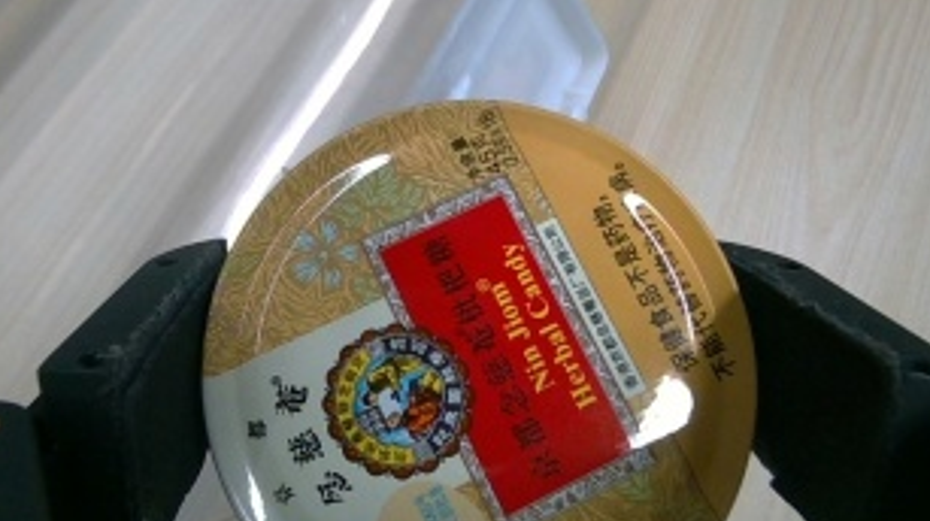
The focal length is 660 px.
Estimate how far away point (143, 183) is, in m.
0.248
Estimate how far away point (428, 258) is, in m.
0.078
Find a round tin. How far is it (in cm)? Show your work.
Location: (483, 368)
Edge pixels: (207, 351), (749, 351)
Apparent span = 749 - 207 = 542 px
True span ≈ 6.4 cm
Distance = focal length × true span / apparent span = 660 × 6.4 / 542 = 7.8 cm
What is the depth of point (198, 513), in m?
0.209
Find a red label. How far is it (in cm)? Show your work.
Location: (465, 268)
Edge pixels: (440, 224), (569, 482)
Apparent span = √((569 - 440)² + (482 - 224)²) = 288 px
True span ≈ 3.3 cm
Distance = focal length × true span / apparent span = 660 × 3.3 / 288 = 7.6 cm
